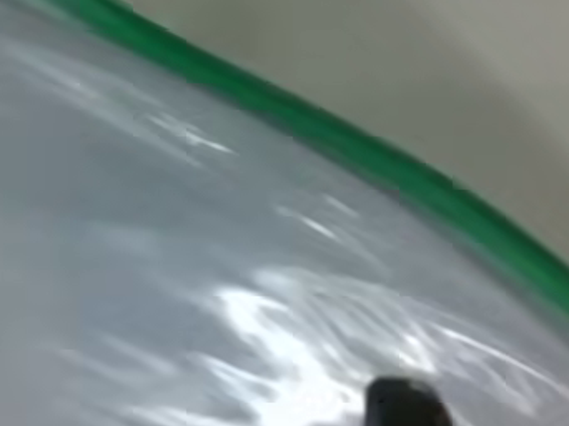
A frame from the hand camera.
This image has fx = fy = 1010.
Prompt: Give me the range from the camera to the spot at pixel (448, 27). In cm, please.
Response: 27.3 cm.

Prompt: How far apart, point to point, are the spot at pixel (450, 104) and the spot at pixel (566, 0)? In cm, please.
Response: 3.8 cm.

Prompt: what is distance between the spot at pixel (539, 120) and the spot at pixel (563, 113)
In cm, please.
Response: 0.5 cm.

Prompt: Find out if the spot at pixel (566, 0) is farther than 20 cm from the camera
Response: Yes.

Prompt: how about the spot at pixel (563, 113), is it farther than 20 cm from the camera
Response: Yes.

Prompt: Find the real distance, not the image one, between the spot at pixel (446, 54) and the spot at pixel (448, 27). In cm, please.
Response: 0.8 cm.

Prompt: Can you tell if the spot at pixel (539, 120) is more than 55 cm away from the camera?
Response: No.

